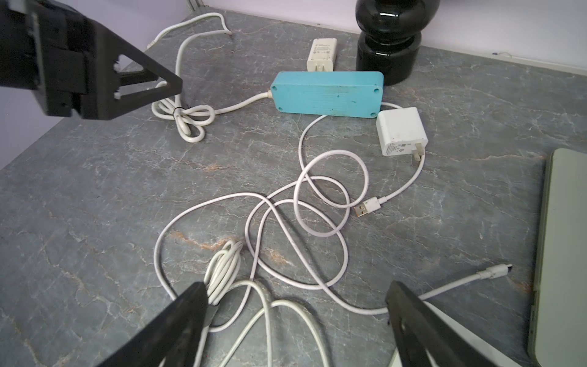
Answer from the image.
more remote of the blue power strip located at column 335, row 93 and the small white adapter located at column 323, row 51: The small white adapter
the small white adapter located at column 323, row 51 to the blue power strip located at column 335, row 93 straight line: 11 cm
